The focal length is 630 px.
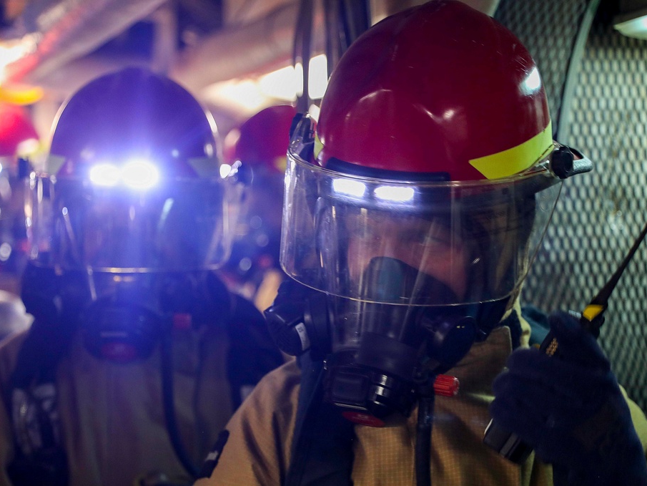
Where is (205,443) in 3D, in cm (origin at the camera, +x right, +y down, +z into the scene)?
(-39, 66, 206)

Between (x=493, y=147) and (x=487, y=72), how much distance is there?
5.4 inches

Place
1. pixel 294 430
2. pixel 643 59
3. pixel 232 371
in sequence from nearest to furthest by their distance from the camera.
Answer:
pixel 294 430, pixel 643 59, pixel 232 371

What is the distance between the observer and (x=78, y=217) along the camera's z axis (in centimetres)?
200

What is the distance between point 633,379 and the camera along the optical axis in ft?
5.71

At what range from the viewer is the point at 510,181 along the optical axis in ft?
3.66

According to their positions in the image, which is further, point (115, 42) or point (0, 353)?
point (115, 42)

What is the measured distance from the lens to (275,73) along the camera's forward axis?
4276mm

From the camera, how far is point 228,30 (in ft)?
14.7

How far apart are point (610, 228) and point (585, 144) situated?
25 cm

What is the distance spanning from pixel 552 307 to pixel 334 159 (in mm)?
909

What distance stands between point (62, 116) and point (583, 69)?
5.51 ft

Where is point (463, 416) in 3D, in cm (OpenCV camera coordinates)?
(28, 35, 126)

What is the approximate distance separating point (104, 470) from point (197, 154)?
108cm

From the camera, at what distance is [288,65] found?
13.1ft

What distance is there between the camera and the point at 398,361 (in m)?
1.12

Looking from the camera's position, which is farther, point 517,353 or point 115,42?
point 115,42

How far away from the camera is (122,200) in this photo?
6.56ft

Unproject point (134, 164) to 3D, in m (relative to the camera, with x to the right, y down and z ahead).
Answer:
(-0.62, -0.26, 2.05)

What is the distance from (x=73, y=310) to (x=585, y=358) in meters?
1.64

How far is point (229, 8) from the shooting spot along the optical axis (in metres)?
5.17

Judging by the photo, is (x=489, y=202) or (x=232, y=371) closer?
(x=489, y=202)

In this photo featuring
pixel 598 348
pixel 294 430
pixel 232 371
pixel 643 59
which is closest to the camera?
pixel 598 348
